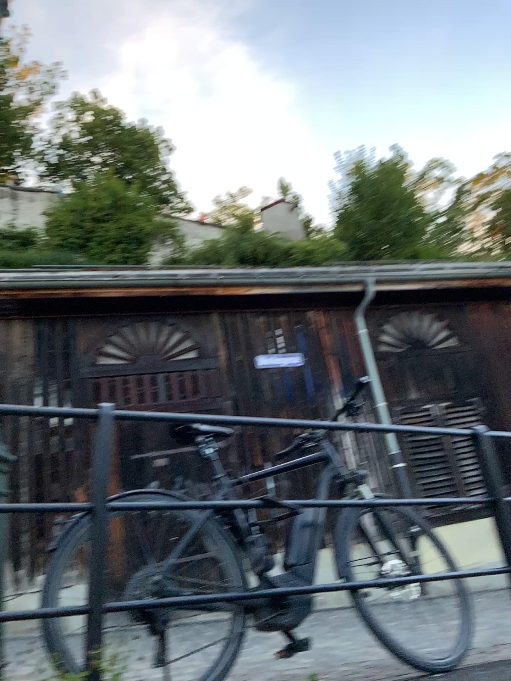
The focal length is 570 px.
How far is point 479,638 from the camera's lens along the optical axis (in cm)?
247

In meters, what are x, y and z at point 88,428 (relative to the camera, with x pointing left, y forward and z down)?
(0.56, 1.92, 0.32)

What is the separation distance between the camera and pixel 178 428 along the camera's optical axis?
2416mm

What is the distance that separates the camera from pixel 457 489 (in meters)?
2.65

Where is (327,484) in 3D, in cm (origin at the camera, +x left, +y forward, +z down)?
(-33, 253, 67)

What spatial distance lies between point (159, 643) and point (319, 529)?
2.57 ft

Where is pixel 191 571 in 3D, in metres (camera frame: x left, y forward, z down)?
(0.22, 2.02, 0.85)

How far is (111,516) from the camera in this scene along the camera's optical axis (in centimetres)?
195

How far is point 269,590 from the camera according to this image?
208cm

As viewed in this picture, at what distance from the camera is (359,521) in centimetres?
232

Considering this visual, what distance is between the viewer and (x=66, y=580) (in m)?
1.75

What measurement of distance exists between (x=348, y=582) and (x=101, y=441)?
1129 mm

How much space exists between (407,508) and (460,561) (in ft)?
1.57

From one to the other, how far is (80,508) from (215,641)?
2.24ft

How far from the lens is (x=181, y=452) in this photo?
2434 millimetres

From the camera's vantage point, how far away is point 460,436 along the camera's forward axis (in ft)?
9.22

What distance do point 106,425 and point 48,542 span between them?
1.35 feet
